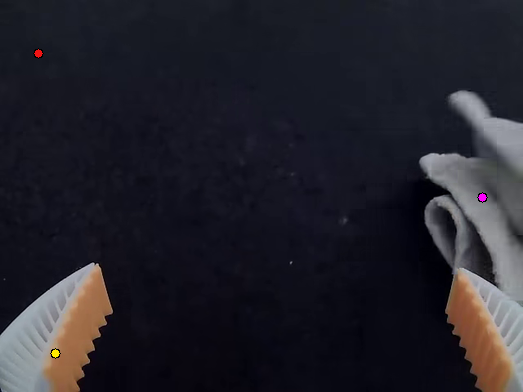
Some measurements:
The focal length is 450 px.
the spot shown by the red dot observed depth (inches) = 8.7
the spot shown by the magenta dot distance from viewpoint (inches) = 7.5
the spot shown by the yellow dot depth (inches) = 3.4
